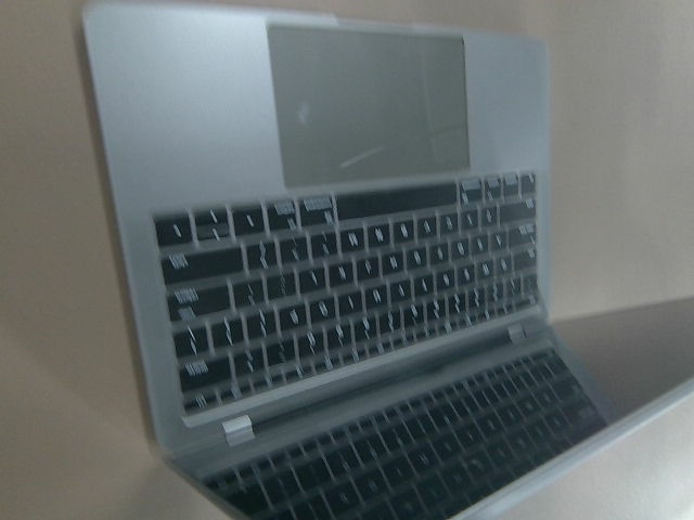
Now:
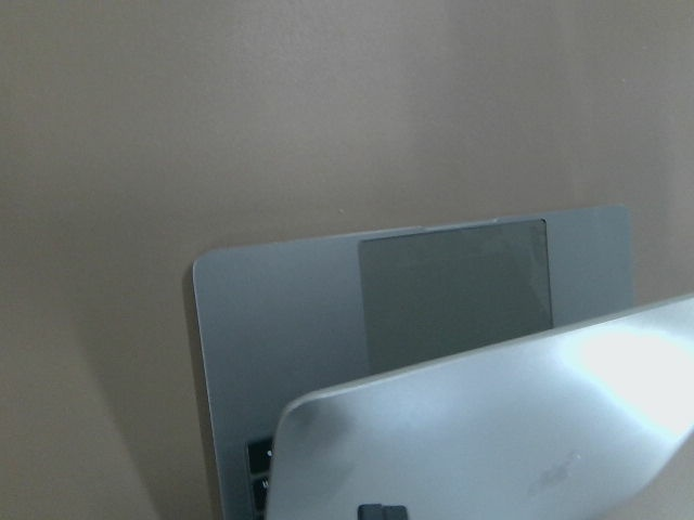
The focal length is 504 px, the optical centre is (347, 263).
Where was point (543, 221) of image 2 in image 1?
[462, 42]
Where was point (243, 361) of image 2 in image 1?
[145, 128]
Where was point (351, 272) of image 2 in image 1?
[261, 56]
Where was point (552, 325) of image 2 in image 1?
[467, 150]
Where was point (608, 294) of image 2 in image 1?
[524, 129]
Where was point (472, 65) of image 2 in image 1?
out of view
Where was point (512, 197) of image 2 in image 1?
[431, 16]
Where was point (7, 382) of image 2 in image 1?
out of view
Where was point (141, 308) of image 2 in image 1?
[33, 59]
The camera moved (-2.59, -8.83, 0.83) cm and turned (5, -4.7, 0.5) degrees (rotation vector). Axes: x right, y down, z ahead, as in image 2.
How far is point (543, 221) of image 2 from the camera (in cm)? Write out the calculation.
Match in image 1: (462, 42)
Lens distortion: small
With the camera's turn undone = (462, 42) rotated by (-5, 4.7, -0.5) degrees = (500, 87)
Parallax in y = 87 − 221 = -134 px
Pixels from centre = 87 − 263 = -176 px
Depth = (focal length × move down − pixels from centre × move ahead) / parallax = (504 × (-8.83) − (-176) × 0.83) / (-134) = (-4450.32 − (-146.08)) / (-134) = -4304.24 / (-134) = 32.1 cm
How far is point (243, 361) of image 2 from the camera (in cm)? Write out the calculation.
Match in image 1: (145, 128)
Lens distortion: small
With the camera's turn undone = (145, 128) rotated by (-5, 4.7, -0.5) degrees = (194, 179)
Parallax in y = 179 − 361 = -182 px
Pixels from centre = 179 − 263 = -84 px
Depth = (focal length × move down − pixels from centre × move ahead) / parallax = (504 × (-8.83) − (-84) × 0.83) / (-182) = (-4450.32 − (-69.72)) / (-182) = -4380.6 / (-182) = 24.1 cm
